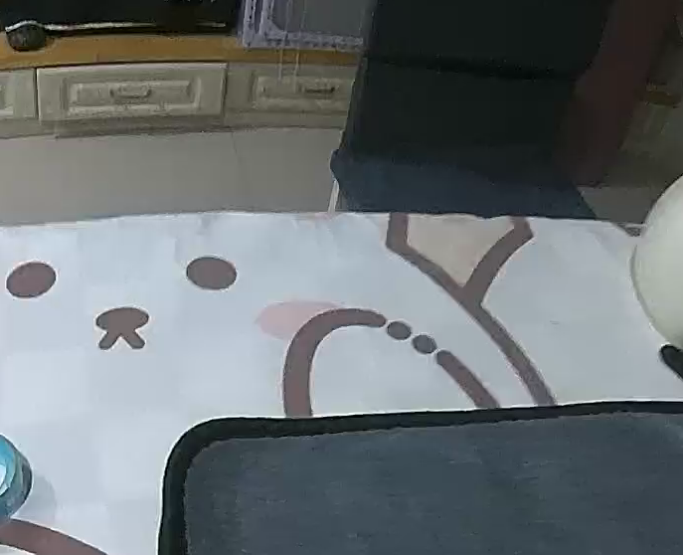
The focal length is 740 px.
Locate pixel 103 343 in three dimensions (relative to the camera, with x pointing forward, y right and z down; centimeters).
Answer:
(31.4, -10.4, 2.7)

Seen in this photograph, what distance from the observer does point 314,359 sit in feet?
1.077

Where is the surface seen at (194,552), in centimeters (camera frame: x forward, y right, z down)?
(23.6, -5.0, 9.2)

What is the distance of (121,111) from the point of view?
184.5 centimetres

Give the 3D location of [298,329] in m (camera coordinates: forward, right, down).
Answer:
(0.340, -0.020, 0.024)

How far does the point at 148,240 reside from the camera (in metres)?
0.373

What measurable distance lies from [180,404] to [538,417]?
0.157 metres

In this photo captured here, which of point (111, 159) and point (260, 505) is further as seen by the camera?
point (111, 159)

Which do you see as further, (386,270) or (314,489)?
(386,270)

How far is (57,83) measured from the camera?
174.4 centimetres

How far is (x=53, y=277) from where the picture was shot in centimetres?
34.1

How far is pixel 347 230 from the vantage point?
0.408 metres

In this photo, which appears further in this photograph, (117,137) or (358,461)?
(117,137)

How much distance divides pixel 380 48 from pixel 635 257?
0.669 meters

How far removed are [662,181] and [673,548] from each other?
226.7 centimetres

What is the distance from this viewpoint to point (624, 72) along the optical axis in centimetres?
186.7

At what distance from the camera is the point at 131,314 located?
0.330m

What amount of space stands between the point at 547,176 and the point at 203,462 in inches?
40.63

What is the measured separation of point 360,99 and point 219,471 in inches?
34.23

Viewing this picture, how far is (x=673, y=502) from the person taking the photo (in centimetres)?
29.0

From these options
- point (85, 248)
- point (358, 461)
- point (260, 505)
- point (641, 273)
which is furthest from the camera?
point (641, 273)

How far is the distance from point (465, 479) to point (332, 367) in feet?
0.260

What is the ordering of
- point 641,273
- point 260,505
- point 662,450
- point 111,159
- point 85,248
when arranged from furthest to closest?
point 111,159 → point 641,273 → point 85,248 → point 662,450 → point 260,505
